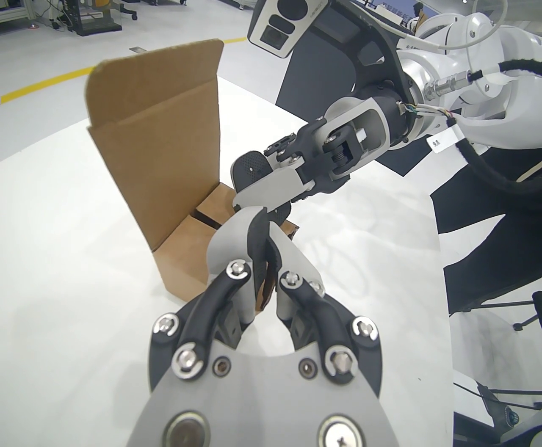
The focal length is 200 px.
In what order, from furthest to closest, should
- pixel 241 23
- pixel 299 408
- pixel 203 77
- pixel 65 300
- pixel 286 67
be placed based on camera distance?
pixel 241 23 → pixel 286 67 → pixel 65 300 → pixel 203 77 → pixel 299 408

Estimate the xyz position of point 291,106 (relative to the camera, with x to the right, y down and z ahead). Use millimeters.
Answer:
(135, -596, 990)

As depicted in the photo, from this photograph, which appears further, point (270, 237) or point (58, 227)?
point (58, 227)

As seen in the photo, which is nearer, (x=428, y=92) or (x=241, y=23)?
(x=428, y=92)

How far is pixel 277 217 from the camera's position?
0.16 metres

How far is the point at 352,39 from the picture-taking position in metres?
0.14

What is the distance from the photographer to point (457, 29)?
0.14 metres

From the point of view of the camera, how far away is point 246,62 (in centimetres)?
247.8

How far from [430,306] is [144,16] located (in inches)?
163.09

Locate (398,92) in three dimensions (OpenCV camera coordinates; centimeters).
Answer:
(10.3, -10.3, 14.9)

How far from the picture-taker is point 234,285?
0.261ft

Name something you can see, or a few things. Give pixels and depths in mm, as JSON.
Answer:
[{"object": "carton", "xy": [160, 139], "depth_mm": 98}]

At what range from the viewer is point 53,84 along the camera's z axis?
1.27m

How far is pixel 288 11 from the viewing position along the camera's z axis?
0.12 metres

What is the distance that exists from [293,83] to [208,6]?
188.94 inches

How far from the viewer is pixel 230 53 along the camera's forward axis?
249.7cm

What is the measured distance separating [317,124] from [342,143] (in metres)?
0.02

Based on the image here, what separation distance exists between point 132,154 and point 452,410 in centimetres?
37.3
